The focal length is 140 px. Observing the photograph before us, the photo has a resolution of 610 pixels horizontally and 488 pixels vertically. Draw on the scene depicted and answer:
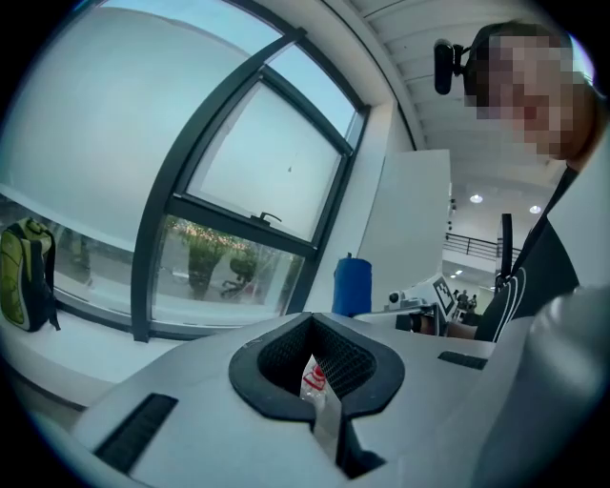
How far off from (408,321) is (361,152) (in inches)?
49.49

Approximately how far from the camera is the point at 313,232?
40.19 inches

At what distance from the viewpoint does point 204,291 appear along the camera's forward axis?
70.7 centimetres

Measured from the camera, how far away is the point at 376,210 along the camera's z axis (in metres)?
0.830

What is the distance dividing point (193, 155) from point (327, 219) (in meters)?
0.865

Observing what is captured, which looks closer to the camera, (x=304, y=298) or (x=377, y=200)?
(x=377, y=200)

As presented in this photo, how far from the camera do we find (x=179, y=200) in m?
0.474

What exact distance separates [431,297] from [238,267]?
893mm

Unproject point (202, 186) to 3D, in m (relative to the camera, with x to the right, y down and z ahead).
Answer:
(-0.498, -0.268, 0.565)

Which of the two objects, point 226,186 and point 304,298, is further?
point 304,298

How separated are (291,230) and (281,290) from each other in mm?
479

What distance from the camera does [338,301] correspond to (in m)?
0.166

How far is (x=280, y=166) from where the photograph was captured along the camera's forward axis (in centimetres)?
77.8

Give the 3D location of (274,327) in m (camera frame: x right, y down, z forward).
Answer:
(-0.021, 0.053, 0.081)

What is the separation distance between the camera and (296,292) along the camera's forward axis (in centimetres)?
106.4

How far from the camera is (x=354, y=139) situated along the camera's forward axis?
3.492ft

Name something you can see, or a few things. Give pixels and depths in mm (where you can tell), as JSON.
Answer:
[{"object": "window", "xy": [253, 162]}, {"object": "cloth", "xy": [351, 285], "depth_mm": 166}]
